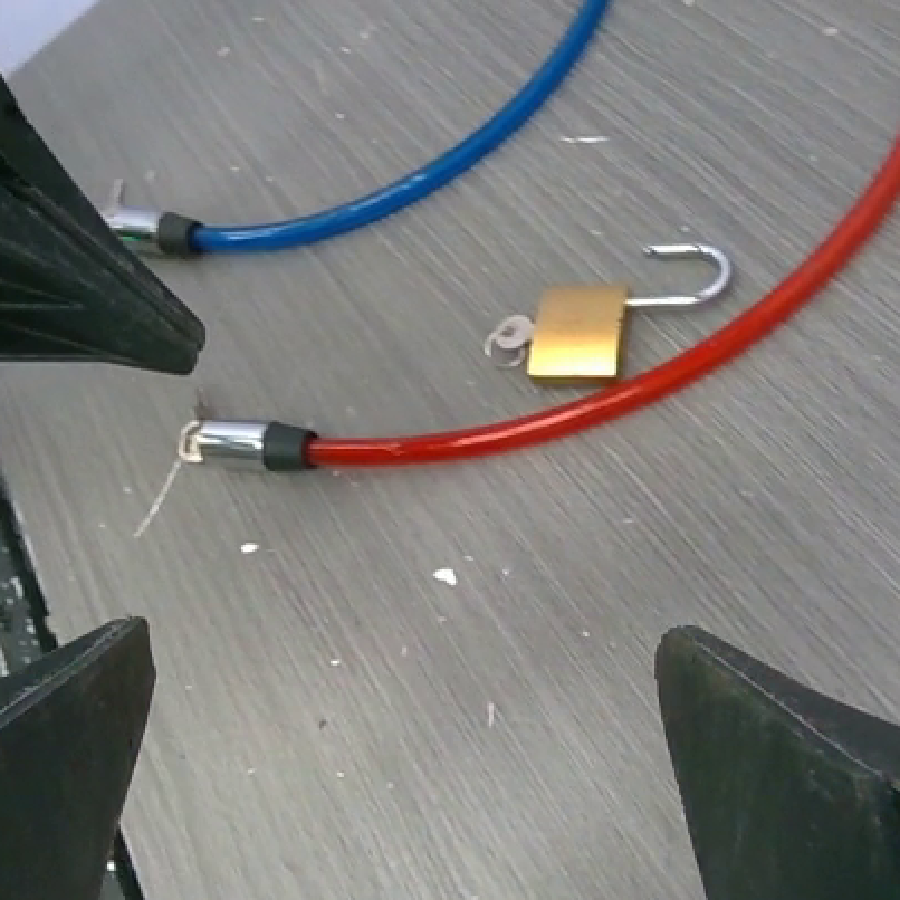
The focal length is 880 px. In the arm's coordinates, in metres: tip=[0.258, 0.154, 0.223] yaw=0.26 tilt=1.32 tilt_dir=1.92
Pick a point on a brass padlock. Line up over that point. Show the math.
Brass padlock: at (577, 338)
Spot straight below the gripper: (593, 805)
Error right in the picture ~ 0.012 m
Error up in the picture ~ 0.196 m
Picture right, in the arm's axes = (cos(yaw), sin(yaw)) = (cos(0.26), sin(0.26)) = (0.966, 0.257)
Picture up, in the arm's axes = (-sin(yaw), cos(yaw)) = (-0.257, 0.966)
Move = error right * picture right + error up * picture up = 0.012 * (0.966, 0.257) + 0.196 * (-0.257, 0.966) = (-0.039, 0.192) m
Goal = tip + move = (0.258, 0.154) + (-0.039, 0.192) = (0.219, 0.346) m
Distance to move = sqrt((-0.039)**2 + 0.192**2) = 0.196 m
Lined up to begin with (within 0.02 m)? 0.196 >= 0.02, so no
